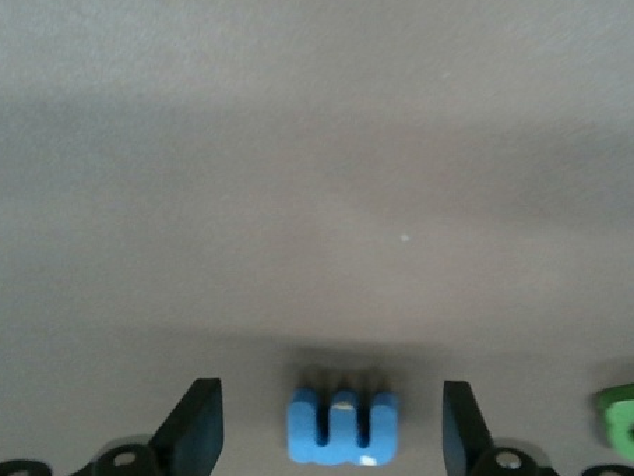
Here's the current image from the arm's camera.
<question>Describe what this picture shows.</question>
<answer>Two black gripper fingers are open on either side of a blue, letter-like piece with three prongs on a plain grey surface, with part of a green object at the right edge.</answer>
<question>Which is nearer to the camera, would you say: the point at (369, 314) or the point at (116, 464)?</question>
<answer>the point at (116, 464)</answer>
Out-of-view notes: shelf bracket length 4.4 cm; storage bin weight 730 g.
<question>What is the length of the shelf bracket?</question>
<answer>The shelf bracket is 4.4 cm long.</answer>
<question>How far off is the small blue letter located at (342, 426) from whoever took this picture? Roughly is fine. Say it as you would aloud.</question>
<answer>seven inches</answer>
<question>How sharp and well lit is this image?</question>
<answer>The image is slightly soft and grainy, with dim, diffuse light and soft shadows.</answer>
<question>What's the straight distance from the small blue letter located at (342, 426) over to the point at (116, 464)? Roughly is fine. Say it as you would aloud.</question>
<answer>three inches</answer>
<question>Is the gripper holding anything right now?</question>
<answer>No, its black fingers are open and don't appear to be holding anything.</answer>
